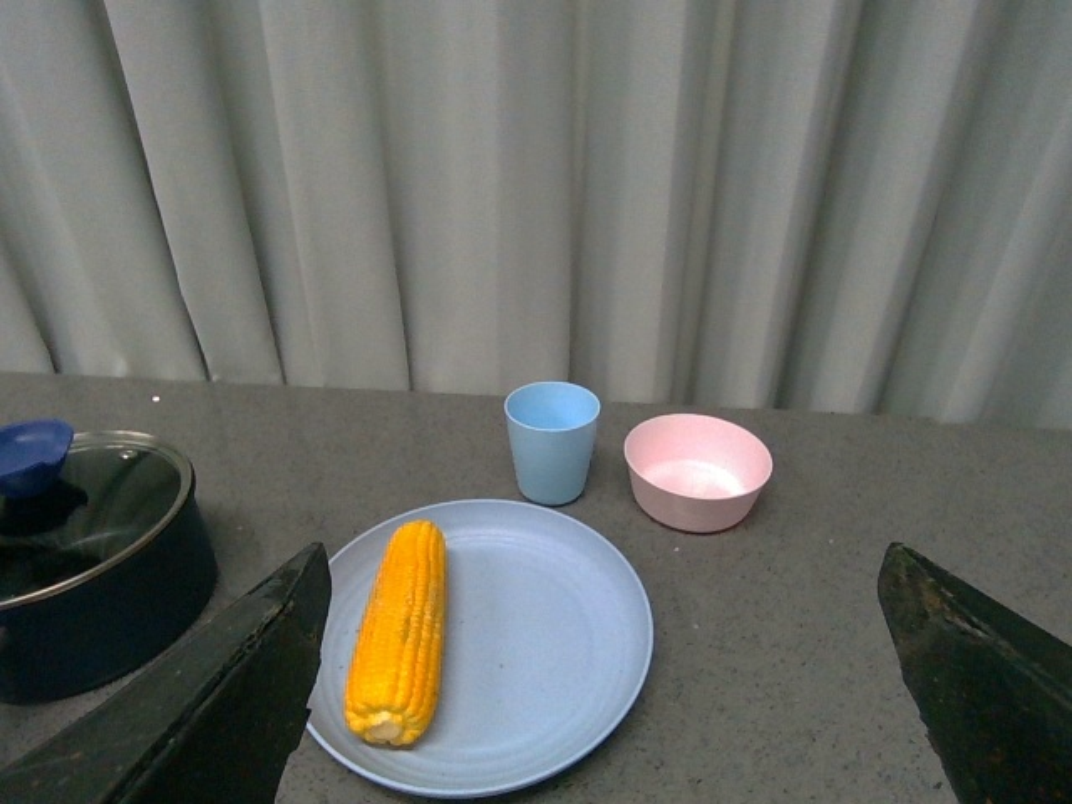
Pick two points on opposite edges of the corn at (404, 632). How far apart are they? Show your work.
Actual size ≈ 4.9 cm
Endpoints: (362, 623), (443, 642)
Size in the image = √((443 - 362)² + (642 - 623)²) = 83 px
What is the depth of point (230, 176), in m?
0.630
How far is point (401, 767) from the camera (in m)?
0.352
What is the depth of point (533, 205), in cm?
61.8
